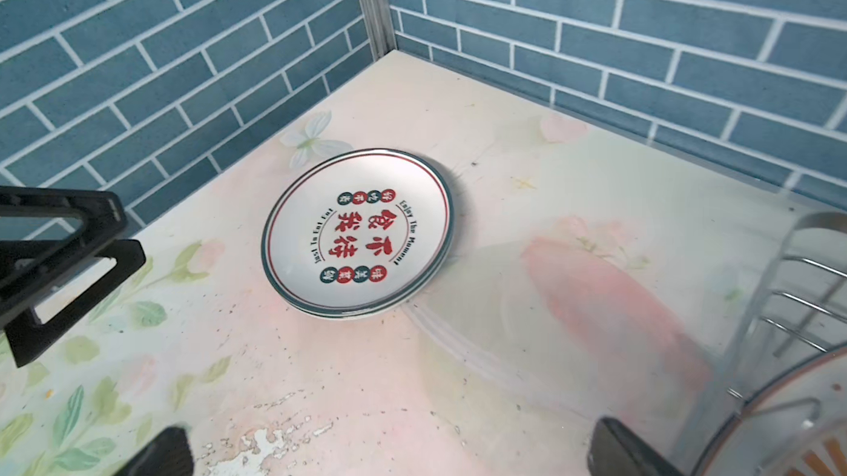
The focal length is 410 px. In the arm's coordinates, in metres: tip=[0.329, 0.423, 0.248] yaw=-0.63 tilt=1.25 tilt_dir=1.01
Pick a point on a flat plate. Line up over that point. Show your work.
Flat plate: pixel (356, 237)
Spot straight below the gripper: below the image
Offset right in the image ≈ -0.071 m
Offset up in the image ≈ 0.252 m
Image right, in the arm's axes = (cos(yaw), sin(yaw)) = (cos(-0.63), sin(-0.63)) = (0.808, -0.589)
Image up, in the arm's axes = (-sin(yaw), cos(yaw)) = (0.589, 0.808)
Move = offset right × image right + offset up × image up = -0.071 × (0.808, -0.589) + 0.252 × (0.589, 0.808) = (0.091, 0.245) m
New position = tip + move = (0.329, 0.423) + (0.091, 0.245) = (0.420, 0.668) m
Distance to move = √(0.091² + 0.245²) = 0.261 m
Lined up before moving (within 0.02 m)? 0.261 ≥ 0.02, so no
